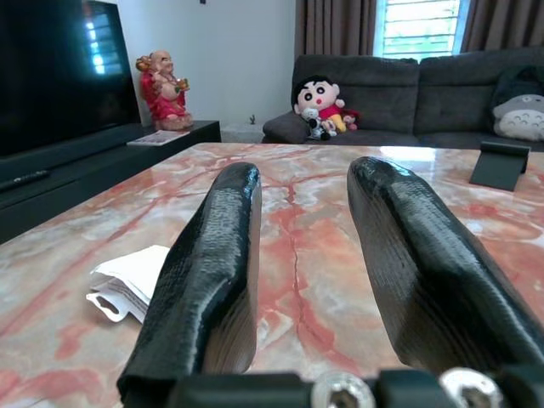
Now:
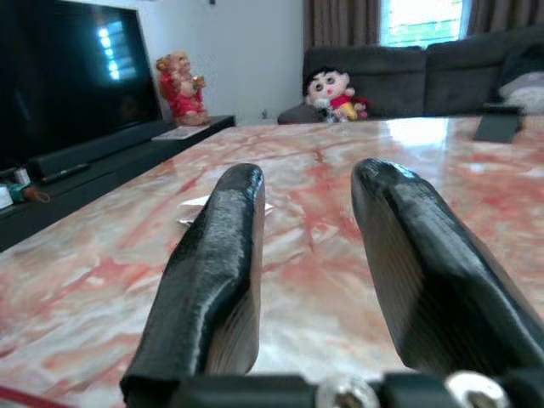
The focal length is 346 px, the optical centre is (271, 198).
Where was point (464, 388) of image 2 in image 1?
on the gripper
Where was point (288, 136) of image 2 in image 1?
[262, 159]
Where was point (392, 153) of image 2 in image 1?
hidden
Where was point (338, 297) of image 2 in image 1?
out of view
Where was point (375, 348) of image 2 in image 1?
out of view
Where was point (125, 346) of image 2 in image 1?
out of view
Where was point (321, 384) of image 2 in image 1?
on the gripper
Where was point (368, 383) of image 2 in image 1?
on the gripper
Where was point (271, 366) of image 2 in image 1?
out of view
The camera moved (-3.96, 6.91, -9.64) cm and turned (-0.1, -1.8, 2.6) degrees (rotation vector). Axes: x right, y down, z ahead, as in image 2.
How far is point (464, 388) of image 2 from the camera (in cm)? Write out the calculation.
Same point in image 1: it moves with the camera, so can't triangulate
Depth by eye ≈ 5.6 cm
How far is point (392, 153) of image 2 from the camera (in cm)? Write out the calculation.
Same point in image 1: hidden, so can't triangulate
Depth by eye ≈ 64.3 cm
